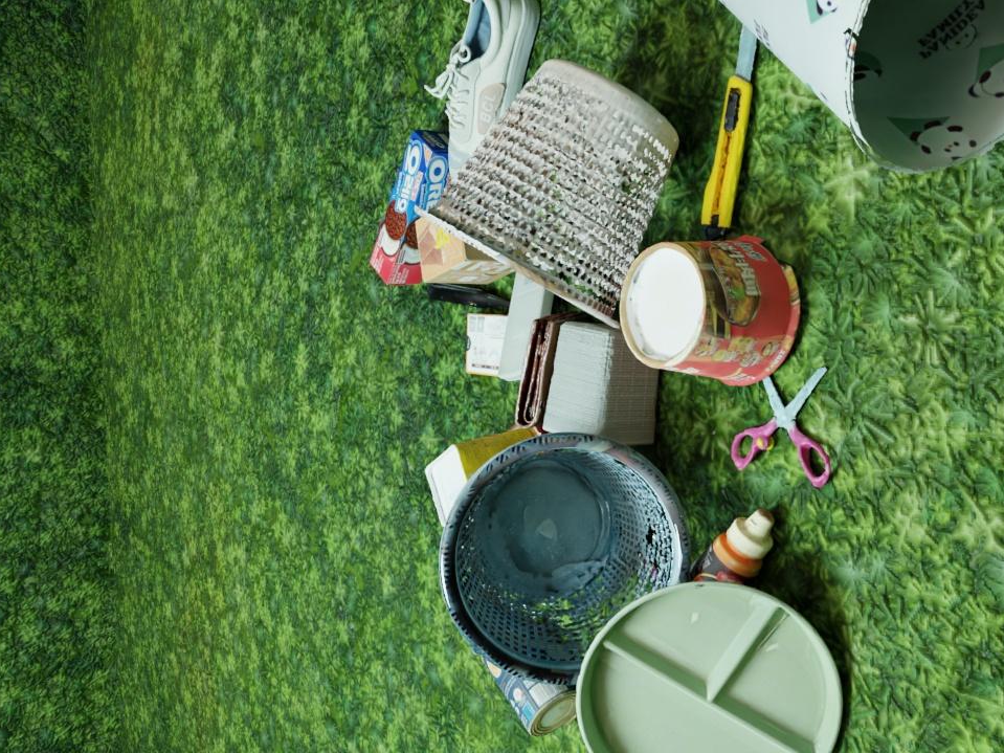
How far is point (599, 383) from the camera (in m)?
0.936
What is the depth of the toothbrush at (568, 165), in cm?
105.5
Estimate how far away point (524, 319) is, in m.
1.067
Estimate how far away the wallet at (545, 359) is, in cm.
103.1
